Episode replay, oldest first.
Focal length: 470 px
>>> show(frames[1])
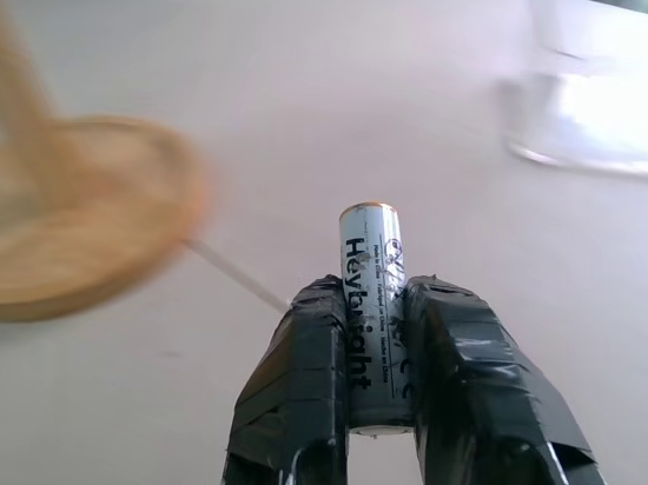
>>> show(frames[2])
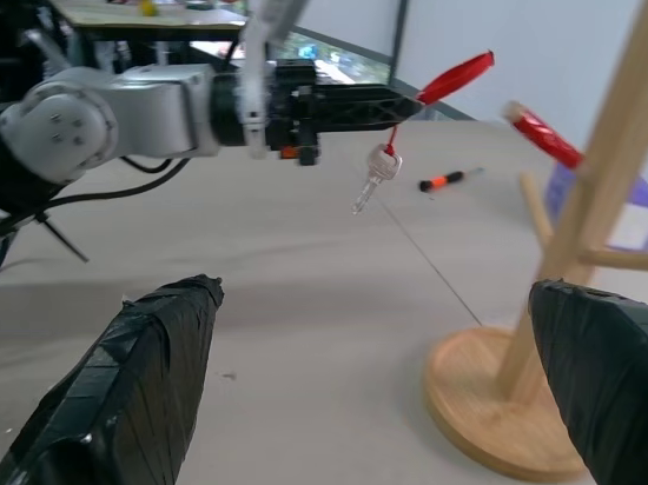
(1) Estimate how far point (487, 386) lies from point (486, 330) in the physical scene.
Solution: 0.057 meters.
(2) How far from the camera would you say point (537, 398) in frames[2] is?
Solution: 0.313 meters.
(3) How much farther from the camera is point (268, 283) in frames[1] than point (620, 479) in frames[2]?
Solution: 0.128 meters.
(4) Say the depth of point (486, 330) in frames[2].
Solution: 0.366 meters.
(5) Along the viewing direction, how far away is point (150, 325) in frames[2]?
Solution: 0.073 meters.
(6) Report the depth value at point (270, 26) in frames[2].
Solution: 0.292 meters.
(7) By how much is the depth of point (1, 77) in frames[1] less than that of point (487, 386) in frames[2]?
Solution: 0.155 meters.
